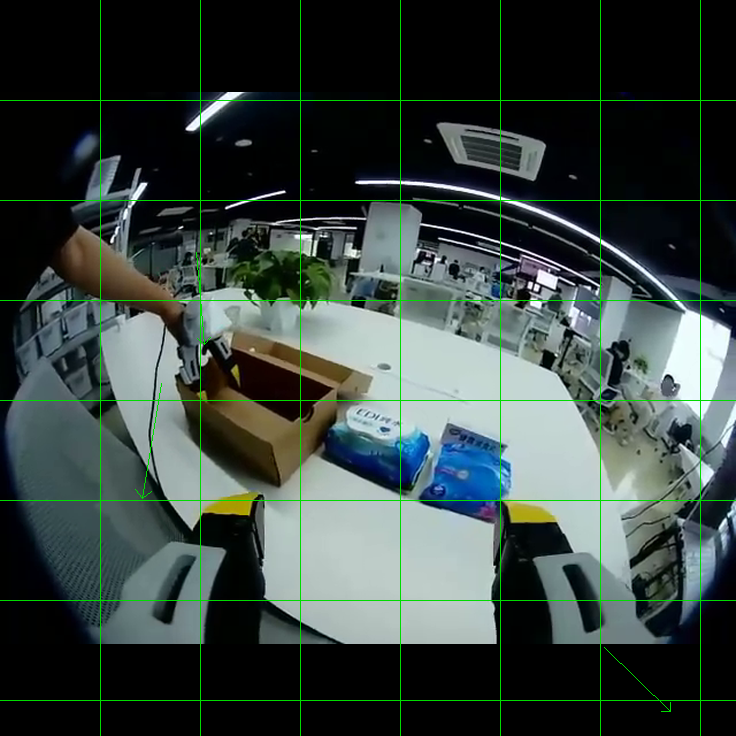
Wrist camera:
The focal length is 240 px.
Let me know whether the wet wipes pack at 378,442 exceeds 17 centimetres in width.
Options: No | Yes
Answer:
No
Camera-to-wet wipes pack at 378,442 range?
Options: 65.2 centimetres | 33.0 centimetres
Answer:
33.0 centimetres
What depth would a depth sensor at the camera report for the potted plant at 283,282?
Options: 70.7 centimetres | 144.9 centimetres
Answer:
70.7 centimetres
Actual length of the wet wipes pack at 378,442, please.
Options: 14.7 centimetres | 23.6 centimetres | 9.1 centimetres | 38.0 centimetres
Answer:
14.7 centimetres
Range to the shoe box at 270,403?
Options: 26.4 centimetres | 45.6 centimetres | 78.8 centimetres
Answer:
45.6 centimetres
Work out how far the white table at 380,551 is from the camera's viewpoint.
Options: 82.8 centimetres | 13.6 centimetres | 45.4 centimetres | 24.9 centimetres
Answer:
24.9 centimetres
